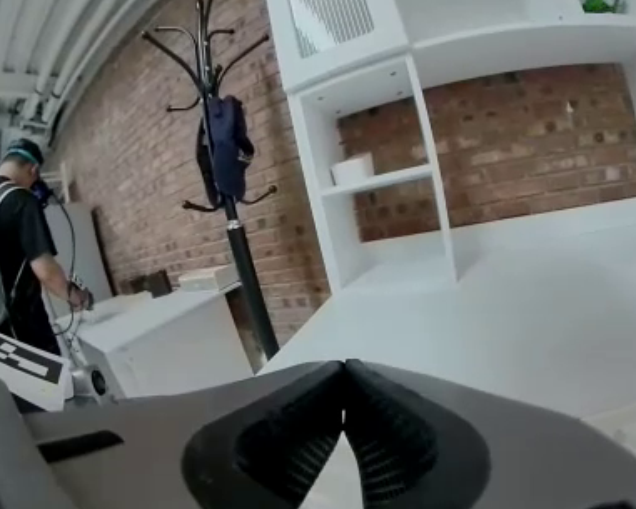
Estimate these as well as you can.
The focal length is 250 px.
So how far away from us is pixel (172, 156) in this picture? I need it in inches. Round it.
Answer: 48 in
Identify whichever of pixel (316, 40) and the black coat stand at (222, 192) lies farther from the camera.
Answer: The black coat stand at (222, 192)
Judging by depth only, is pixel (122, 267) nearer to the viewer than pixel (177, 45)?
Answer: No
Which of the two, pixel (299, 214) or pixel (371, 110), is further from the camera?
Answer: Pixel (299, 214)
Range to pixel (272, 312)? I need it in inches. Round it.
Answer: 46 in
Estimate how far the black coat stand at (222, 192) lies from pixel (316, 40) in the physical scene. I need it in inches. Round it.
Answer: 18 in
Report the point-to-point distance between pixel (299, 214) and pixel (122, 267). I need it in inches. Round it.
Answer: 65 in
